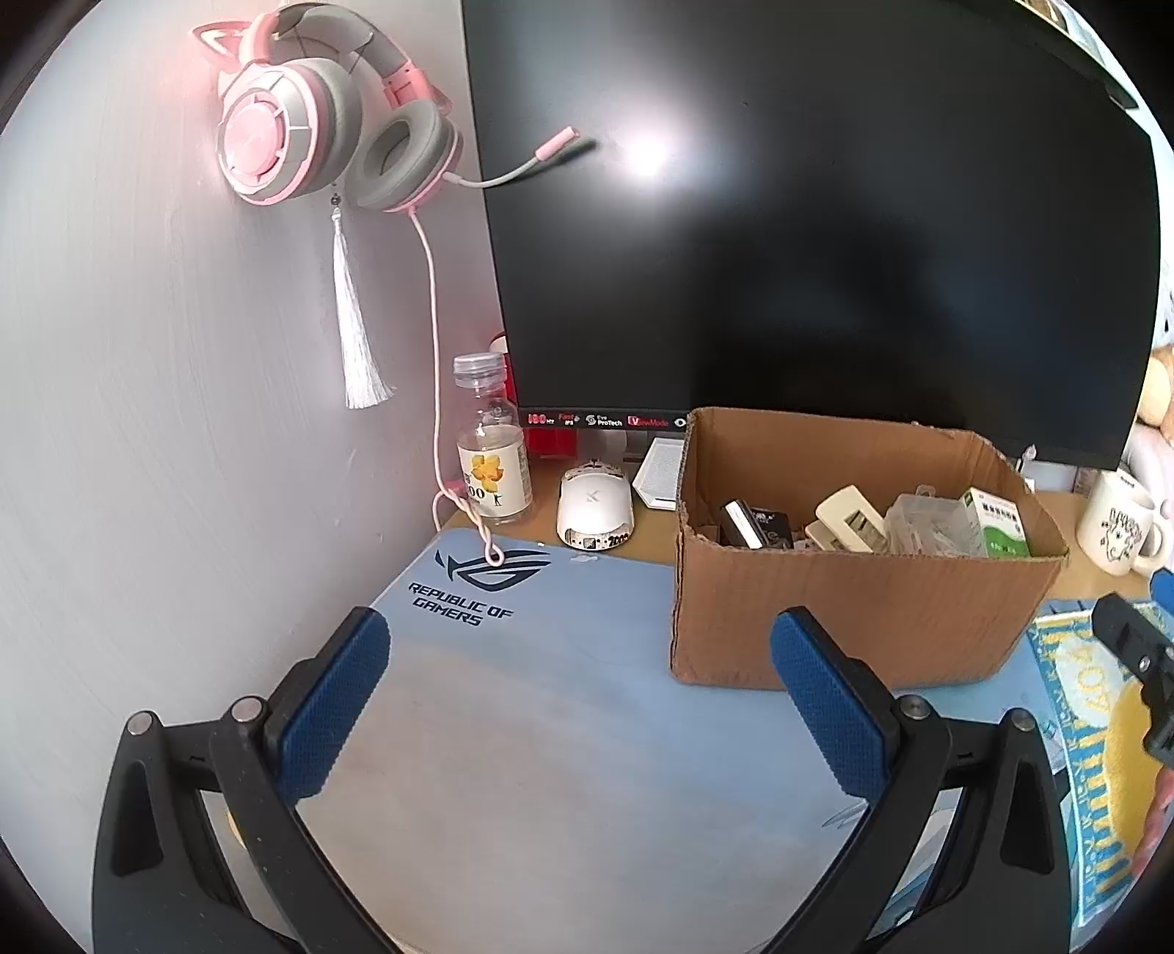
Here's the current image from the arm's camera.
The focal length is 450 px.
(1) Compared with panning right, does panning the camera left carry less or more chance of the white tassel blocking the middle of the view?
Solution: more
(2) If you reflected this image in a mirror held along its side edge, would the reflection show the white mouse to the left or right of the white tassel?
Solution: left
